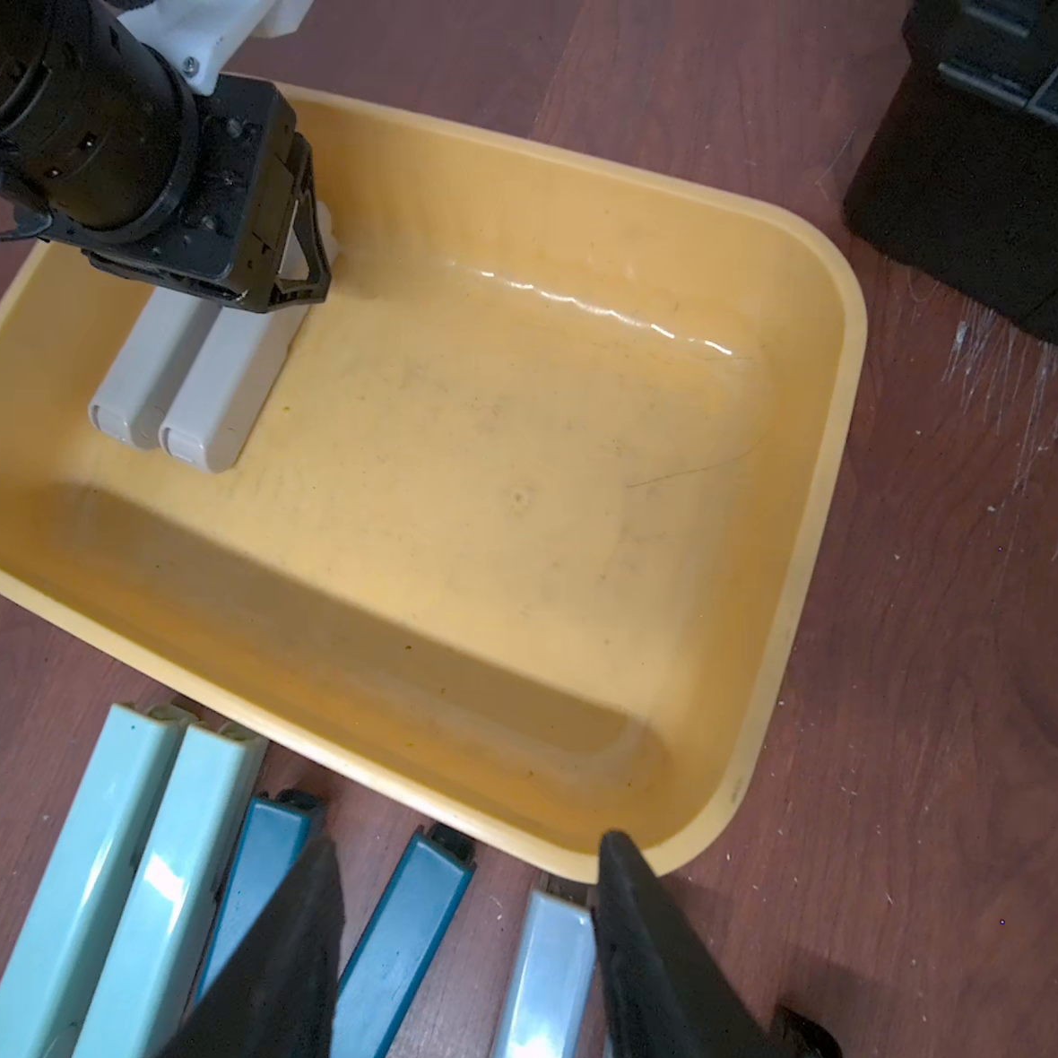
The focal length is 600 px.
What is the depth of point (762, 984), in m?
0.237
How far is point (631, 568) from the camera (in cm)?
28.1
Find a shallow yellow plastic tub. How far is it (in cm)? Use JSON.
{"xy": [481, 585], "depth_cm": 28.5}
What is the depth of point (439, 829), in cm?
25.9
